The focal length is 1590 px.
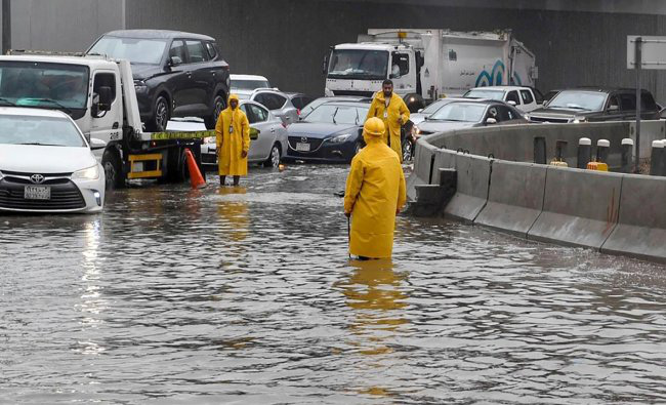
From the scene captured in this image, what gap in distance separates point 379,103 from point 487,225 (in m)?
5.60

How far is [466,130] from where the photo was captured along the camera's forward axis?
1109 inches

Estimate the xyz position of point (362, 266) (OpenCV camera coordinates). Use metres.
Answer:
(0.28, 0.61, 15.27)

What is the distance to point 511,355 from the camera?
10.2 m

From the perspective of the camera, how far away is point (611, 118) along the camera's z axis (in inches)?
1606

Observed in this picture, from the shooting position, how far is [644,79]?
70.6 meters

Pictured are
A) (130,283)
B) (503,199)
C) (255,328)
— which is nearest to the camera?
(255,328)

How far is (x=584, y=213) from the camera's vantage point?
56.3 ft

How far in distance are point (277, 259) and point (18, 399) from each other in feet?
24.3

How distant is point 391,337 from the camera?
10852 mm

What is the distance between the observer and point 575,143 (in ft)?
103

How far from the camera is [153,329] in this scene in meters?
11.1

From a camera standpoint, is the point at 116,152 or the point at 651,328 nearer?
the point at 651,328

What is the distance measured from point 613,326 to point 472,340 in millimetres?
1314

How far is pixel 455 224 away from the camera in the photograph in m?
20.2

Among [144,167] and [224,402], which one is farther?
[144,167]

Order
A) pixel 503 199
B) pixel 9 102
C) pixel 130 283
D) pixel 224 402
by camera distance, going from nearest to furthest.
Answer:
1. pixel 224 402
2. pixel 130 283
3. pixel 503 199
4. pixel 9 102

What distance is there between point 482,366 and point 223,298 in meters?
3.57

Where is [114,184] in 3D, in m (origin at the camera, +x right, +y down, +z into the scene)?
(-3.62, -0.31, 26.30)

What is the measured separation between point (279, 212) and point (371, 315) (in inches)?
396

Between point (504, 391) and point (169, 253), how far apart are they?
789 cm

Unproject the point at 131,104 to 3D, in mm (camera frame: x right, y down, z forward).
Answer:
(-3329, -1626, 26250)

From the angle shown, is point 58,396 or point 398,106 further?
point 398,106
